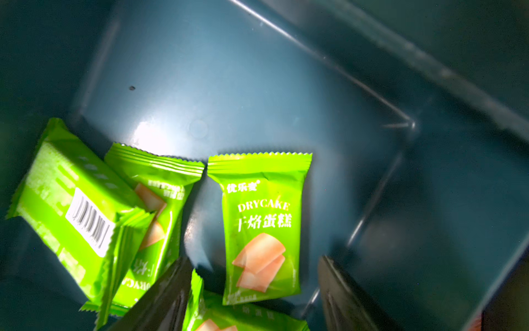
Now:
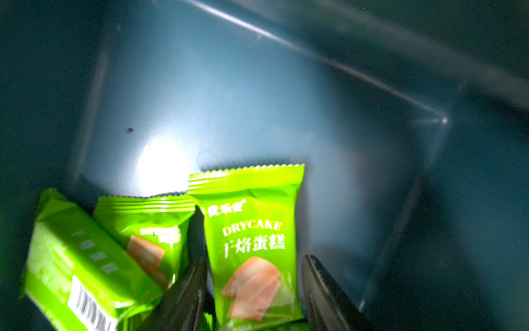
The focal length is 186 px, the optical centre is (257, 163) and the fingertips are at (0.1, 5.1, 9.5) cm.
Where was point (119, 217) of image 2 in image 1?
[129, 164]
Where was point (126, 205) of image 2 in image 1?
[137, 157]
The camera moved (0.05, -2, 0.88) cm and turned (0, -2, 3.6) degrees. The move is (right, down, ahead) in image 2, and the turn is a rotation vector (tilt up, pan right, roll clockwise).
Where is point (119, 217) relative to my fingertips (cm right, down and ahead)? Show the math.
Match in image 1: (129, 164)
Lens distortion: small, but non-square pixels can throw off triangulation
Depth ≈ 9.7 cm
Right of the camera ≈ -7.3 cm
Down from the camera ≈ 2.6 cm
Offset = (right, down, depth) − fingertips = (-7.3, 2.6, 9.7) − (0.1, 5.1, 9.5) = (-7.4, -2.5, 0.2) cm
Between the fingers? no
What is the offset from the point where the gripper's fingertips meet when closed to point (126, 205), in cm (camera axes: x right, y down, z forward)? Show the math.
Match in image 1: (137, 157)
Lens distortion: small
Without the rotation = (137, 157) rotated by (0, 2, -3.6) degrees = (146, 164)
Shift in y = 164 − 205 = -41 px
Pixels from centre = 164 − 163 = 1 px
Depth = (focal length × move down − pixels from centre × move ahead) / shift = (186 × (-2) − 1 × 0.88) / (-41) = (-372 − 0.88) / (-41) = -372.88 / (-41) = 9.1 cm
Right of the camera ≈ -6.5 cm
Down from the camera ≈ 1.9 cm
Offset = (right, down, depth) − fingertips = (-6.5, 1.9, 9.1) − (0.1, 5.1, 9.5) = (-6.6, -3.2, -0.4) cm
Between the fingers? no
